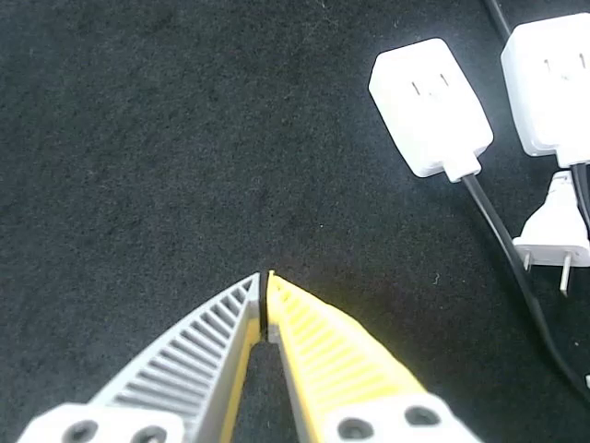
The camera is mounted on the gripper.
Of the spot at pixel (23, 34) and the loose white plug located at (553, 235), the shallower in depth is the loose white plug located at (553, 235).
Along the camera's viewing axis, the spot at pixel (540, 118) is 159 millimetres out.
The camera sees the spot at pixel (505, 399) at a depth of 147 millimetres.
When the spot at pixel (205, 422) and the spot at pixel (175, 182) are compared by camera distance, the farther is the spot at pixel (175, 182).
The spot at pixel (431, 76) and the loose white plug located at (553, 235) sit about 73 millimetres from each other.
Relative to the camera, the spot at pixel (431, 76) sits at a depth of 160 millimetres.
The distance between the lens and the spot at pixel (105, 375) is 151 millimetres.
The segment joining the spot at pixel (540, 118) and the spot at pixel (105, 375) has a length of 186 millimetres.
